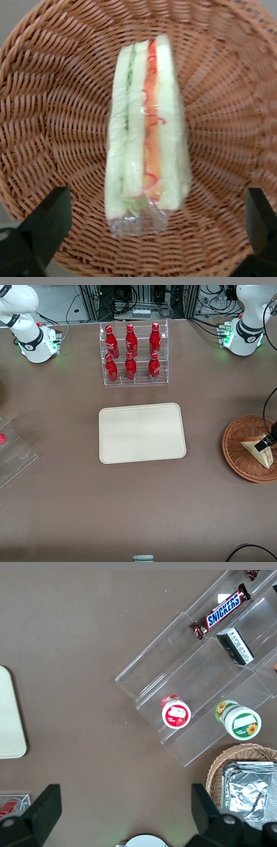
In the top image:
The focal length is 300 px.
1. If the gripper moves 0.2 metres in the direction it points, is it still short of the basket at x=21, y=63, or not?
no
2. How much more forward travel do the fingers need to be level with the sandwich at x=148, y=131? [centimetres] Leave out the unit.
4.6
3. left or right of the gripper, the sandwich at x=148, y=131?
left
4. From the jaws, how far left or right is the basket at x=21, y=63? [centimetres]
left by 12.7
